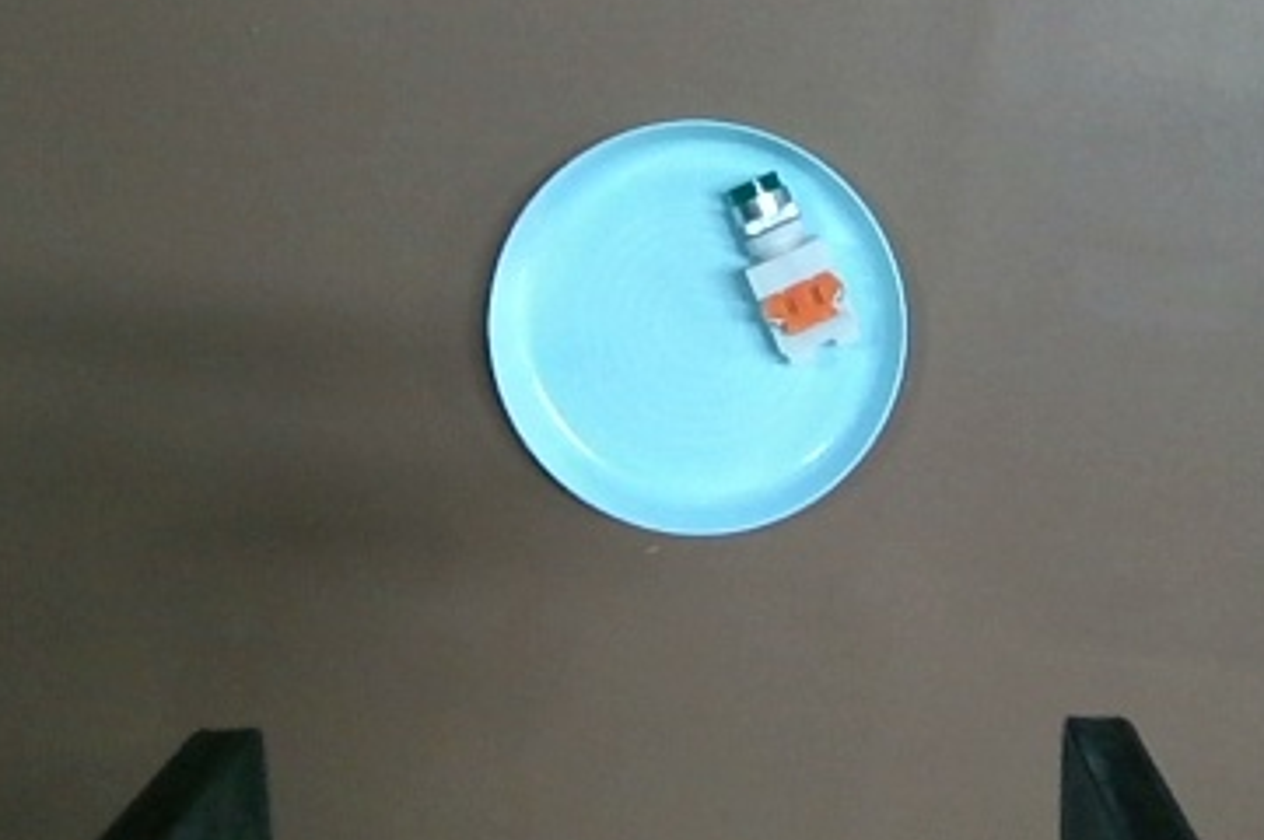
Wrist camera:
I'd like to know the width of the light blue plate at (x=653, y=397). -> 18.4 centimeters
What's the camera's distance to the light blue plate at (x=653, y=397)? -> 61.2 centimeters
